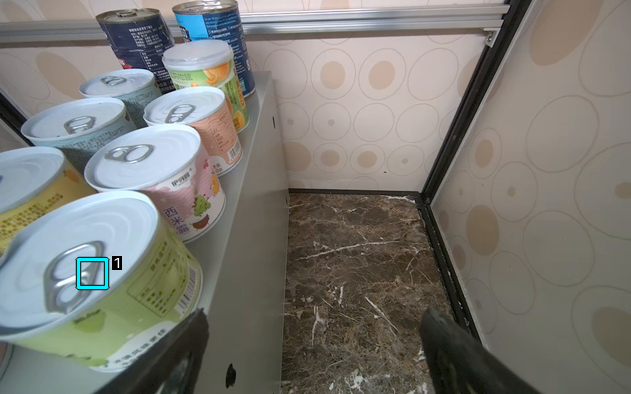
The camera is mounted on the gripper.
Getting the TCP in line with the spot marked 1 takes 9.9 centimeters left and 1.4 centimeters up.
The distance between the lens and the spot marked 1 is 9.9 centimeters.
